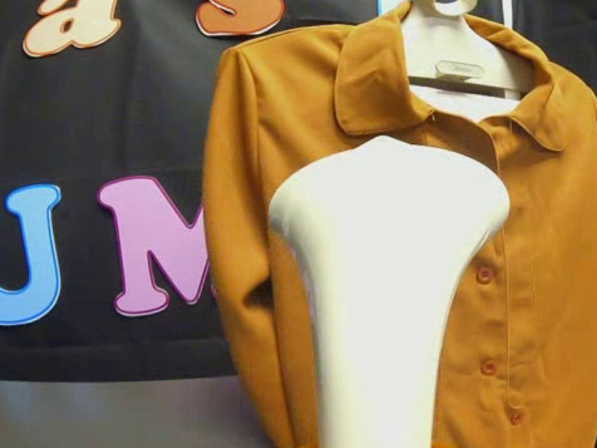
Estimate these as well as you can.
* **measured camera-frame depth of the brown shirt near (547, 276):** 32.5 cm
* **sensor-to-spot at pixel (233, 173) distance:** 31.6 cm
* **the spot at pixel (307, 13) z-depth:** 84.4 cm
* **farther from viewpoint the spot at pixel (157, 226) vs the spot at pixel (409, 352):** the spot at pixel (157, 226)
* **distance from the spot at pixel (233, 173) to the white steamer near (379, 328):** 23.3 cm
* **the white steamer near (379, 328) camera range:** 10.8 cm
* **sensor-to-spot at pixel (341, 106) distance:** 31.7 cm
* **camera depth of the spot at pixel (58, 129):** 73.4 cm
